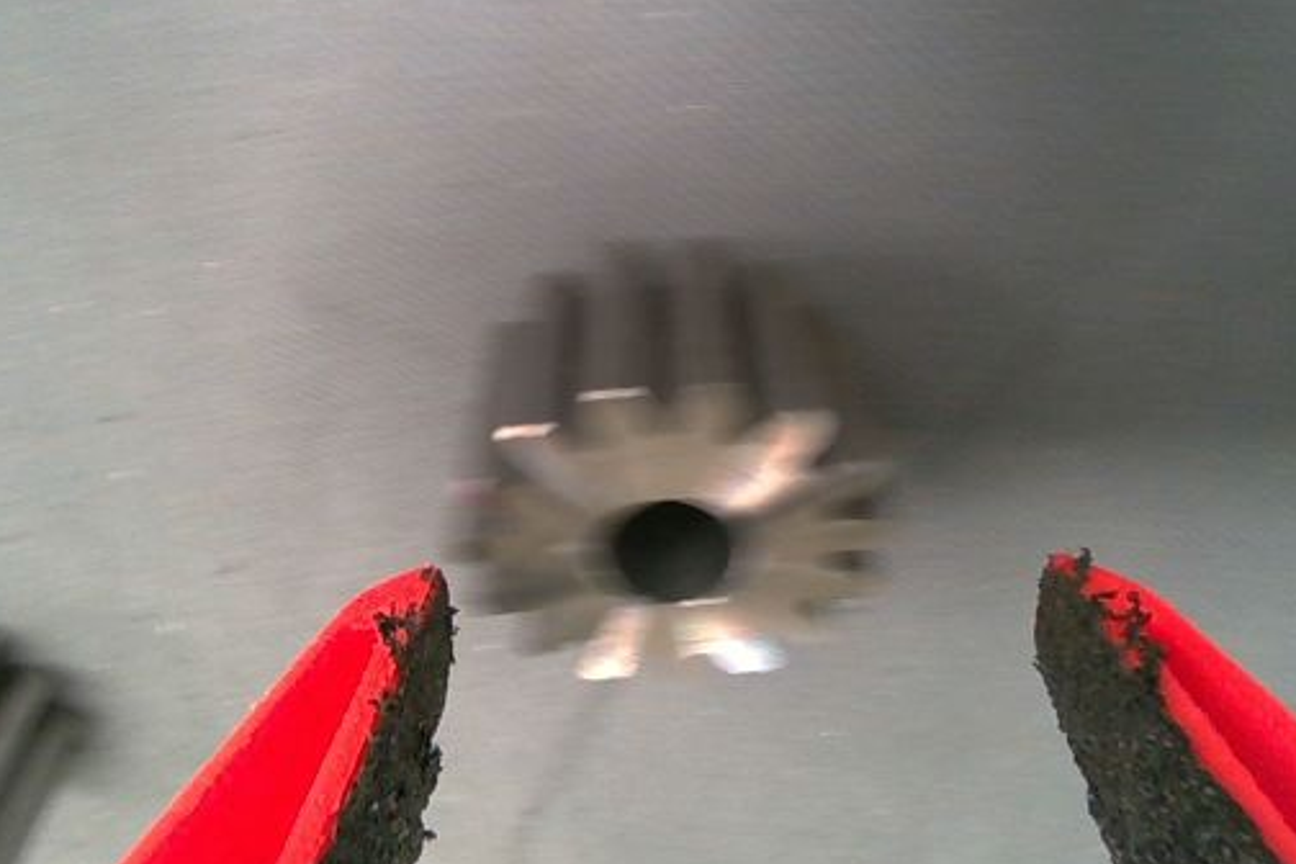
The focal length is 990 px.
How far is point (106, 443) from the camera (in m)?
0.117
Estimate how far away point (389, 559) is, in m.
0.130
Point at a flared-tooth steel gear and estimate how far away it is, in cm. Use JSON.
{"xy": [682, 471], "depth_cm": 8.9}
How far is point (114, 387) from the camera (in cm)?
11.2
